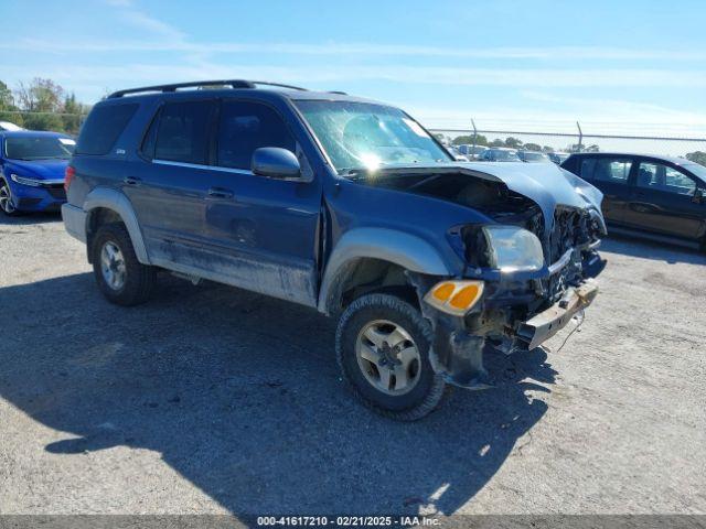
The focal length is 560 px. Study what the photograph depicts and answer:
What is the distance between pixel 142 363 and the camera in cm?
426

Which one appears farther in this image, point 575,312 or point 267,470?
point 575,312

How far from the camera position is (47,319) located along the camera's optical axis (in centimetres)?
521

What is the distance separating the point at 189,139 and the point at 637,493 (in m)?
4.03

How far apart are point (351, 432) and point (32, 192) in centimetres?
878

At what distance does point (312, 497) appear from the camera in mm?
2799

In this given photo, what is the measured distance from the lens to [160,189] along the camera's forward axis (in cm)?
479

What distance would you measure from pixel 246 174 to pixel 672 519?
337cm

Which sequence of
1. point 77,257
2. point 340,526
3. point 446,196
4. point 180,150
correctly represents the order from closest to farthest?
point 340,526 → point 446,196 → point 180,150 → point 77,257

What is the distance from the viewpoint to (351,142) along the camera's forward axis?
13.6ft

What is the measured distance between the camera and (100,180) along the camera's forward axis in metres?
5.42

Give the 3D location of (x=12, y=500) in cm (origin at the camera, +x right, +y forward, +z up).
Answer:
(-165, 272, -115)

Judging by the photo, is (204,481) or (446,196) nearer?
(204,481)

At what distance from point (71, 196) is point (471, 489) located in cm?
506

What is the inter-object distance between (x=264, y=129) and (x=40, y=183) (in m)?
7.37

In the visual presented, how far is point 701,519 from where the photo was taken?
2.74m

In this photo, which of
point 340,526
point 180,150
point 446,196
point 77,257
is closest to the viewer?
point 340,526

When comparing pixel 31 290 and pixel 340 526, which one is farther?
pixel 31 290

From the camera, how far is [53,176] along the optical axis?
32.6 ft

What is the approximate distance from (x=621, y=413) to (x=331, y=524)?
2.22 meters

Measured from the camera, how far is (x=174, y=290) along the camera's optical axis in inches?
242

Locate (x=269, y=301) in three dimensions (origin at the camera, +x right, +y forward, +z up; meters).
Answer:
(-0.86, 5.78, -0.38)

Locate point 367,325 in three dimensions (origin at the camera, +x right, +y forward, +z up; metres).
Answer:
(0.09, 3.55, -0.39)
